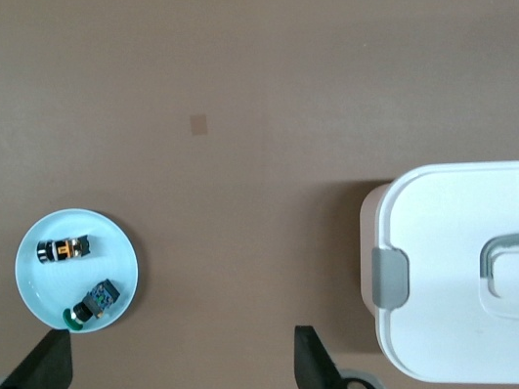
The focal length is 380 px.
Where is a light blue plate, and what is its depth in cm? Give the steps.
Position in the image: (51, 286)
Edge pixels: (16, 271), (137, 271)
Size in the image = 137 − 16 = 121 px
Actual size ≈ 18.3 cm
Depth = focal length × actual size / size in the image = 380 × 18.3 / 121 = 57.5 cm
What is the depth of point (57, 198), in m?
0.572
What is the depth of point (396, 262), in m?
0.397
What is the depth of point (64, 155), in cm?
56.8
